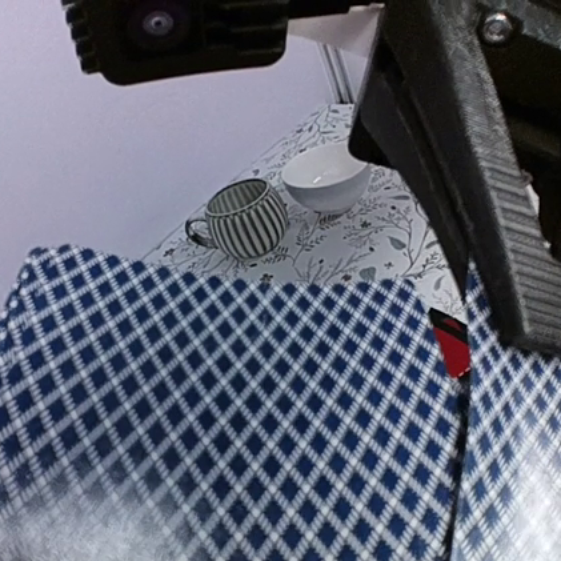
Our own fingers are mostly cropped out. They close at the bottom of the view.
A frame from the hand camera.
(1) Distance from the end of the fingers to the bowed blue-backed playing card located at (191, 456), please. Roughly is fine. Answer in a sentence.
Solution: The distance from the fingertips to the bowed blue-backed playing card located at (191, 456) is 2 in.
